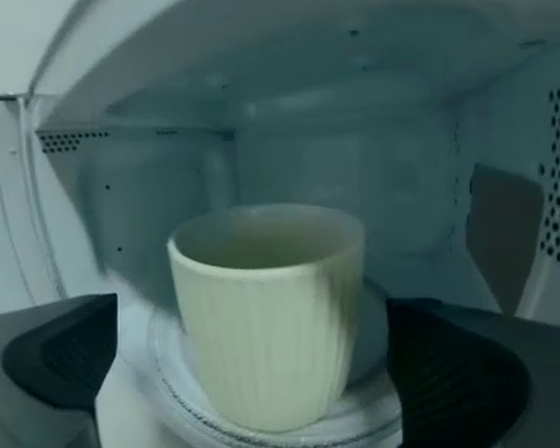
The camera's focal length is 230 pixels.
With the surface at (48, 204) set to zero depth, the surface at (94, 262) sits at 4.2 centimeters.
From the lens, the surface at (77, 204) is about 14.6 centimeters away.
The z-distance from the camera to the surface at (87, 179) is 15.2 centimeters.
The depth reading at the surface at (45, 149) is 11.4 centimeters.
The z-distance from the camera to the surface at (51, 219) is 12.7 centimeters.
